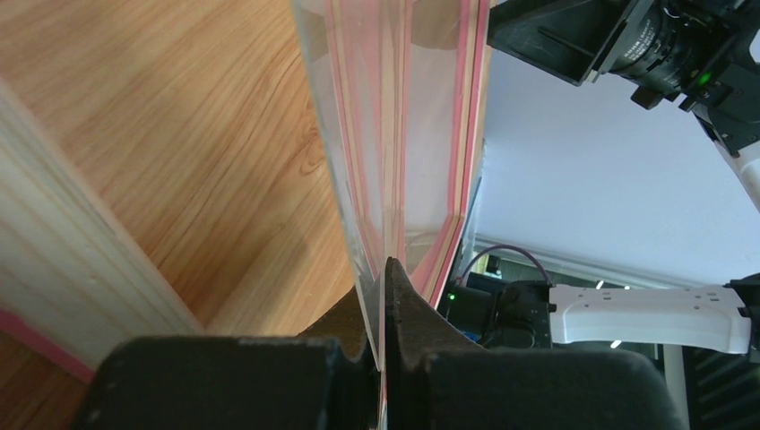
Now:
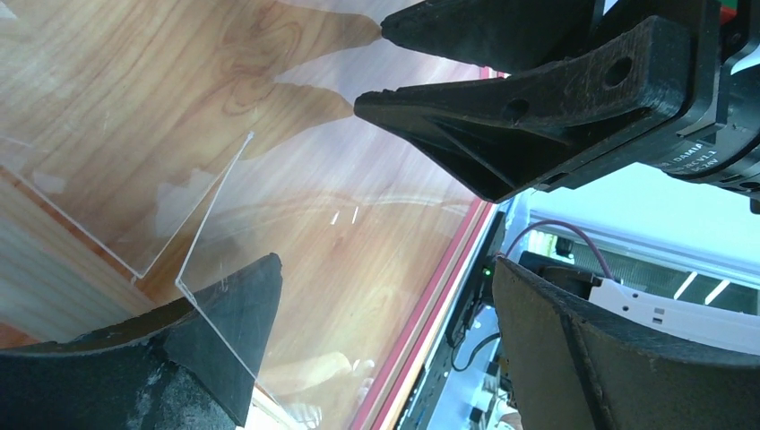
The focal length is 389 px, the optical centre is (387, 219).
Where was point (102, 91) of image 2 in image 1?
[227, 164]
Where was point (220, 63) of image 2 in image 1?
[302, 127]
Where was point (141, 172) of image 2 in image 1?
[242, 237]
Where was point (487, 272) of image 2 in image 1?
[451, 297]
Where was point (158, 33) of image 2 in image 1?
[267, 106]
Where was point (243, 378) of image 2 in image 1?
on the gripper
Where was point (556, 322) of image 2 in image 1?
on the gripper
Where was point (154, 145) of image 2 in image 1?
[254, 210]
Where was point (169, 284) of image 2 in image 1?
hidden
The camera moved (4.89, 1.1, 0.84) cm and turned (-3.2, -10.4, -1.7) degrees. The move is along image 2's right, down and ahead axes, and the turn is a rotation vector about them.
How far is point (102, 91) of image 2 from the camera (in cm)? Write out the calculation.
Same point in image 1: (227, 164)
Lens distortion: small
With the camera's turn undone = (227, 164) rotated by (3.2, 10.4, 1.7) degrees = (305, 142)
Parallax in x = 305 − 102 = 203 px
Pixels from centre = 305 − 387 = -82 px
Depth = (focal length × move right − pixels from centre × move ahead) ÷ parallax = (389 × 4.89 − (-82) × 0.84) ÷ 203 = (1902.21 − (-68.88)) ÷ 203 = 1971.09 ÷ 203 = 9.7 cm
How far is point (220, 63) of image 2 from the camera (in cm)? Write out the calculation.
Same point in image 1: (302, 127)
Lens distortion: small
With the camera's turn undone = (302, 127) rotated by (3.2, 10.4, 1.7) degrees = (376, 105)
Parallax in x = 376 − 220 = 156 px
Pixels from centre = 376 − 387 = -11 px
Depth = (focal length × move right − pixels from centre × move ahead) ÷ parallax = (389 × 4.89 − (-11) × 0.84) ÷ 156 = (1902.21 − (-9.24)) ÷ 156 = 1911.45 ÷ 156 = 12.3 cm
